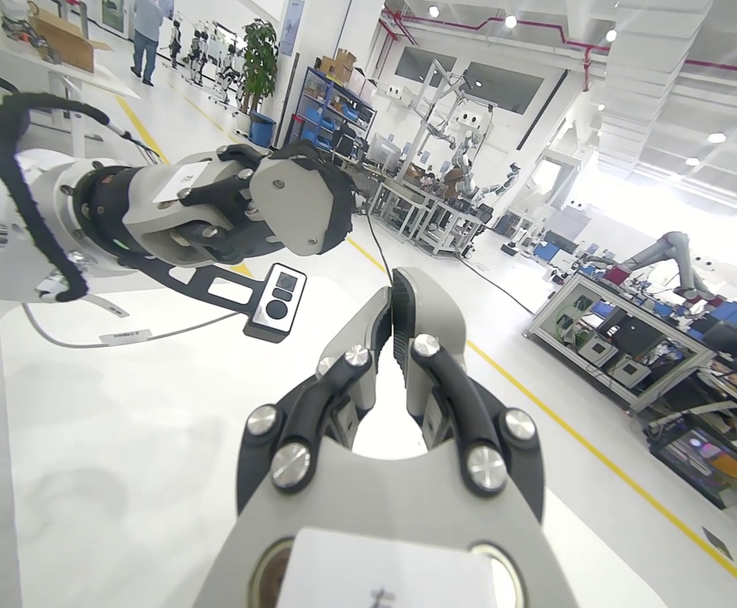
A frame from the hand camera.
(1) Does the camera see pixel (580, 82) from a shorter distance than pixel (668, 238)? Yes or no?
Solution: no
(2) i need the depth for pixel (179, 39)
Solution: approx. 5.47 m
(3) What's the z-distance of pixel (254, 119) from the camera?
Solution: approx. 4.74 m
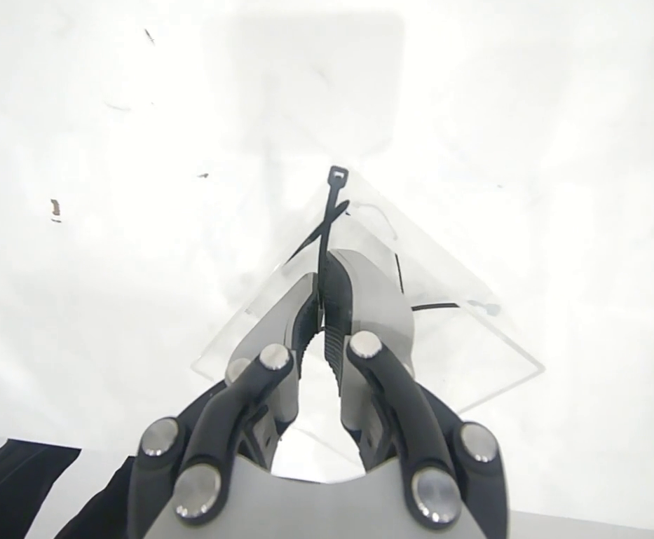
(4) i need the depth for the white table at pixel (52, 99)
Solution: approx. 0.12 m
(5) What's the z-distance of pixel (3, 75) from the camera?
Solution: approx. 0.12 m
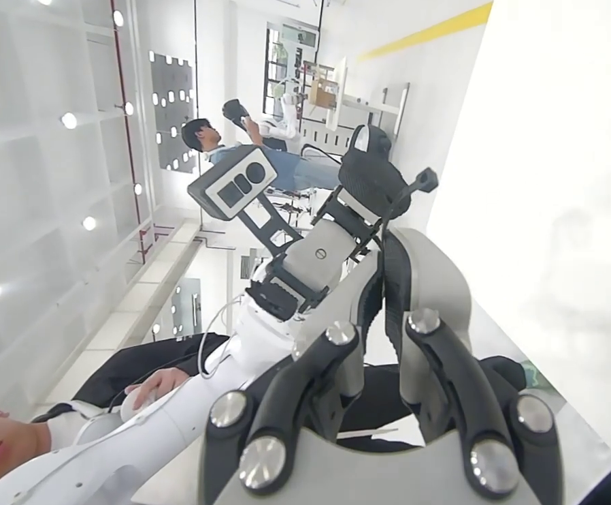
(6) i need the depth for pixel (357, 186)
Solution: approx. 0.22 m
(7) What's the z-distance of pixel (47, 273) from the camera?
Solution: approx. 5.34 m
